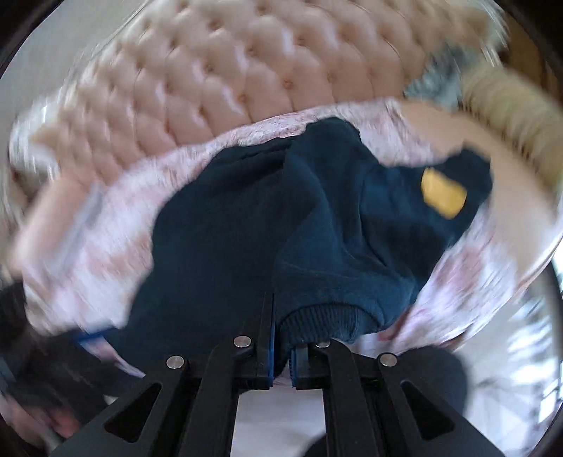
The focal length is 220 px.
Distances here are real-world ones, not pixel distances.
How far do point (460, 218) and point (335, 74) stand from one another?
55.3 centimetres

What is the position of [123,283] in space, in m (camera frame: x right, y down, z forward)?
(-0.304, 0.080, 0.340)

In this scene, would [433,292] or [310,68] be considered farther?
[310,68]

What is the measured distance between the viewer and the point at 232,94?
1.716 feet

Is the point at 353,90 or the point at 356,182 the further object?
the point at 353,90

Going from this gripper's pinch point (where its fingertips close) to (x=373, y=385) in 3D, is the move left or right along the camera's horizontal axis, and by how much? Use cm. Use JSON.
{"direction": "right", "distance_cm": 3.2}

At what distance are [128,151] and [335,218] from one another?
769 millimetres

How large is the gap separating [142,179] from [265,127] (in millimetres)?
399

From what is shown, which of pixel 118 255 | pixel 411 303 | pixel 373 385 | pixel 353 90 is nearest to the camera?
pixel 373 385

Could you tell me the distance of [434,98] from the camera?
415 mm

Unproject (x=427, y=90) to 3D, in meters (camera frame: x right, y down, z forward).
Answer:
(0.449, -0.461, 0.422)

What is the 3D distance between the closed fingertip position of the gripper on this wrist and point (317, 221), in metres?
0.074

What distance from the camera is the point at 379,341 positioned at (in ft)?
0.638

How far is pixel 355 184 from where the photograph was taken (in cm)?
21.7

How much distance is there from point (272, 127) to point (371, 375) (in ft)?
1.697

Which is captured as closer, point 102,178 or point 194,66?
point 194,66

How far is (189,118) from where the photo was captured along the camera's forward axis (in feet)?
1.831

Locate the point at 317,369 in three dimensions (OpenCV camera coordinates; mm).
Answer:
(14, 46, 68)

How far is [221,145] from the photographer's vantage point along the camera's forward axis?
51.1 centimetres

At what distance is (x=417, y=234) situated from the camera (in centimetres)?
19.9

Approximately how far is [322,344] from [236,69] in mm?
675

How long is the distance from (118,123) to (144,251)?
0.523 meters

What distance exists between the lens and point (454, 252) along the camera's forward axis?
0.670ft

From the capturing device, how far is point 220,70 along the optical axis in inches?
18.16

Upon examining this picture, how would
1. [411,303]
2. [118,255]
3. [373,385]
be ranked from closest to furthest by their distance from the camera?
1. [373,385]
2. [411,303]
3. [118,255]

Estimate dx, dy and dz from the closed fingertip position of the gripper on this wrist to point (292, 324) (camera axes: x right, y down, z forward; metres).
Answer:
(0.005, 0.000, -0.038)

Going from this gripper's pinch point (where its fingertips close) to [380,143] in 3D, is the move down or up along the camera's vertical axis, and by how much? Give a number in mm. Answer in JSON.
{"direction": "up", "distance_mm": 240}
